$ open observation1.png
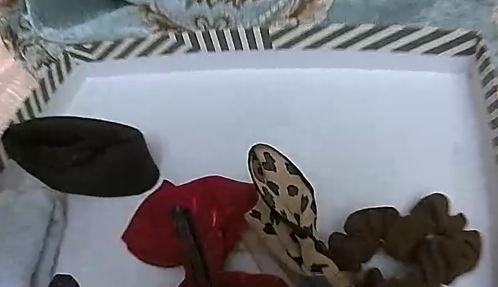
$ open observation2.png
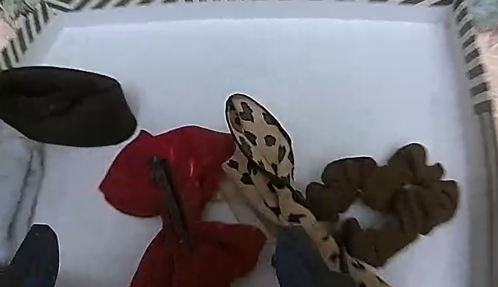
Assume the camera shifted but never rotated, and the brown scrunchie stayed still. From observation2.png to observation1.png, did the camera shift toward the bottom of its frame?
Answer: no
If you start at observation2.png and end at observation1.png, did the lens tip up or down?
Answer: up
